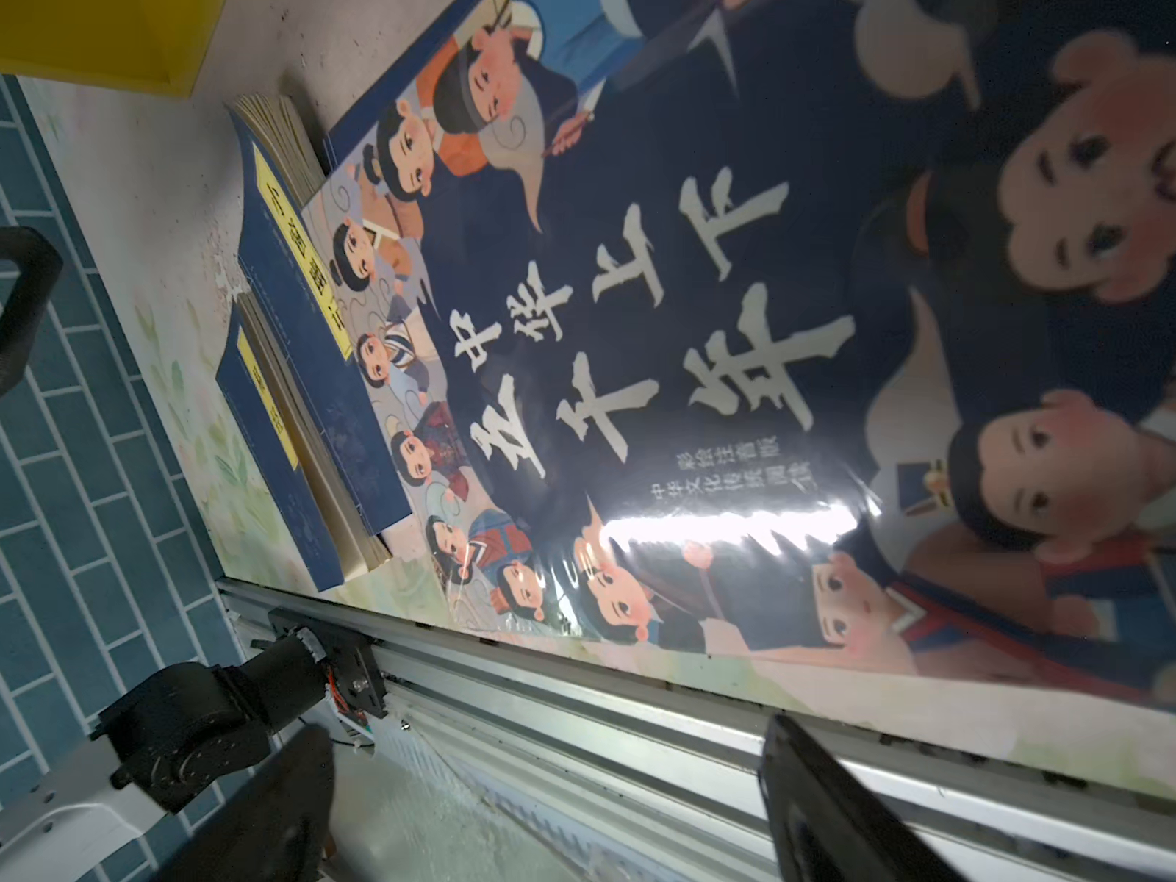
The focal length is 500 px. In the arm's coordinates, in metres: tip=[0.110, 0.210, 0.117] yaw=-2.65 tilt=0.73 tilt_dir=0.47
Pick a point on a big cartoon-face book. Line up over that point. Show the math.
Big cartoon-face book: at (785, 301)
Going straight down, the gripper lands at: (681, 583)
Offset right in the picture ~ 0.011 m
Offset up in the picture ~ 0.070 m
Picture right, in the arm's axes = (cos(yaw), sin(yaw)) = (cos(-2.65), sin(-2.65)) = (-0.882, -0.472)
Picture up, in the arm's axes = (-sin(yaw), cos(yaw)) = (0.472, -0.882)
Move = offset right * picture right + offset up * picture up = 0.011 * (-0.882, -0.472) + 0.070 * (0.472, -0.882) = (0.023, -0.067) m
New position = tip + move = (0.110, 0.210) + (0.023, -0.067) = (0.133, 0.143) m
Distance to move = sqrt(0.023**2 + (-0.067)**2) = 0.071 m
Lined up before moving (within 0.02 m)? 0.071 >= 0.02, so no
